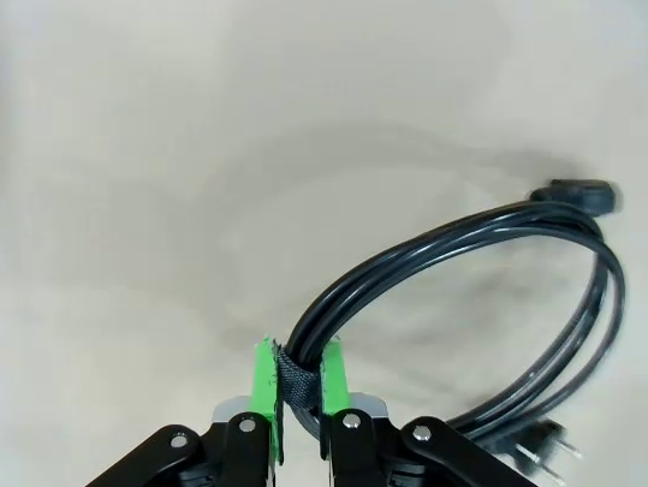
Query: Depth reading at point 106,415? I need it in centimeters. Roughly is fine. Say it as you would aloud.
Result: twenty-one centimetres
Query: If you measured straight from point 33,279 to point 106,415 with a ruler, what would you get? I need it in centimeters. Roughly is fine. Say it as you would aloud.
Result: nine centimetres
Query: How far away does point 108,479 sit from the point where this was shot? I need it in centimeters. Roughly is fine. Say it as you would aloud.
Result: eight centimetres
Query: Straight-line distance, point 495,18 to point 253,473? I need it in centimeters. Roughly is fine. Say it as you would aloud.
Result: twenty-one centimetres
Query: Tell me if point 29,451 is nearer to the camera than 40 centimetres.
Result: yes
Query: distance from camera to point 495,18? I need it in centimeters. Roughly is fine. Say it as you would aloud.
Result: eighteen centimetres
